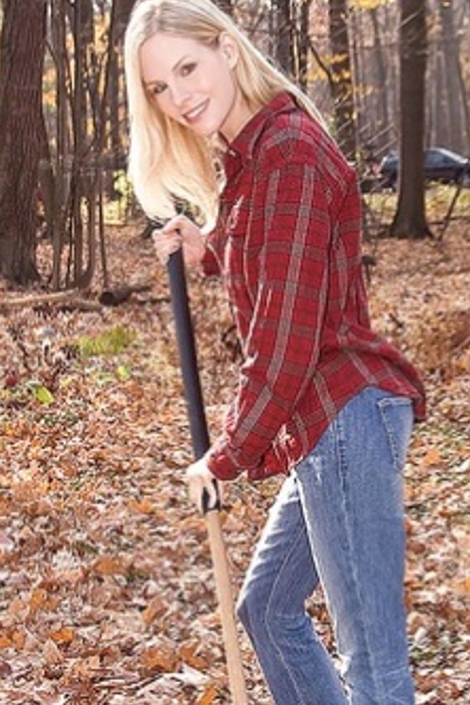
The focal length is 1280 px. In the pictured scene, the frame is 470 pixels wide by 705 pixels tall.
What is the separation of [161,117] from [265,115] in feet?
1.25

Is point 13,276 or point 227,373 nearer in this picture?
point 227,373

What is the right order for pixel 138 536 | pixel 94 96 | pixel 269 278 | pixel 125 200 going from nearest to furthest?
1. pixel 269 278
2. pixel 138 536
3. pixel 94 96
4. pixel 125 200

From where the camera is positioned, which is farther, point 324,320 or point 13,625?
point 13,625

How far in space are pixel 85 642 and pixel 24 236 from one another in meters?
10.6

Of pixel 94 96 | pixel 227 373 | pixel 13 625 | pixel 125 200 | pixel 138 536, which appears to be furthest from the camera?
pixel 125 200

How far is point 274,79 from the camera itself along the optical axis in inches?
114

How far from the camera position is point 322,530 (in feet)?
9.09

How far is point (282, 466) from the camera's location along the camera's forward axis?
9.32 ft

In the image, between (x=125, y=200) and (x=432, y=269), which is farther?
(x=125, y=200)

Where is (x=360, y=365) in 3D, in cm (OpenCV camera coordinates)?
(27, 3, 275)

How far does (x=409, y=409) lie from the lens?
112 inches

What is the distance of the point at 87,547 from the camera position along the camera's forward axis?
21.8ft

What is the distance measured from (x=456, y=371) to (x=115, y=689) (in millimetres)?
5708

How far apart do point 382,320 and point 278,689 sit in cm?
913

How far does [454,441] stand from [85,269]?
26.9 feet

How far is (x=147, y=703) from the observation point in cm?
476

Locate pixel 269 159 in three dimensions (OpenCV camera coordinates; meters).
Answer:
(0.07, -0.40, 2.67)

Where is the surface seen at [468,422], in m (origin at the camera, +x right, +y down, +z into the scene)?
(1.62, 0.48, 8.79)

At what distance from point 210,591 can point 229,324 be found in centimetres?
575

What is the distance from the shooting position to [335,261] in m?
2.74

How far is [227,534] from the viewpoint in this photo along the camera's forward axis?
22.2 ft

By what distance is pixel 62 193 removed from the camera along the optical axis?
14182mm
